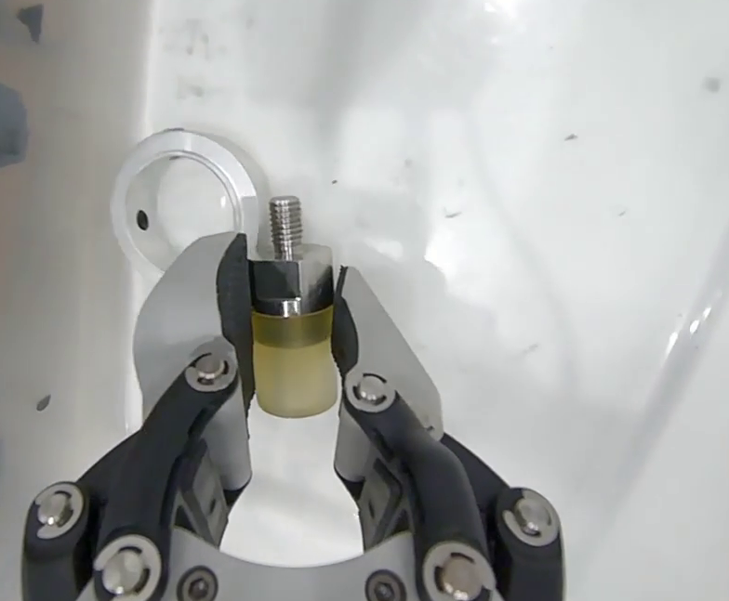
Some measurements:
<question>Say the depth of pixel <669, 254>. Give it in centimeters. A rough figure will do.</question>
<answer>13</answer>
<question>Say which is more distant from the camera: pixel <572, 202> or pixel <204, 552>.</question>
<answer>pixel <572, 202></answer>
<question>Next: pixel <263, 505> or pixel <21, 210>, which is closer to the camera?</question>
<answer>pixel <21, 210></answer>
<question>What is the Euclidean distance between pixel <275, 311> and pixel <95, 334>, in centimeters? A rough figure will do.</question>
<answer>7</answer>
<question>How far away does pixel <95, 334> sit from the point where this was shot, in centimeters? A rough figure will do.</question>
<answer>13</answer>
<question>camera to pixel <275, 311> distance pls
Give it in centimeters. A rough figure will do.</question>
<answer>12</answer>
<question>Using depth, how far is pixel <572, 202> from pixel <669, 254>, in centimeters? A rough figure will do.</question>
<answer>3</answer>
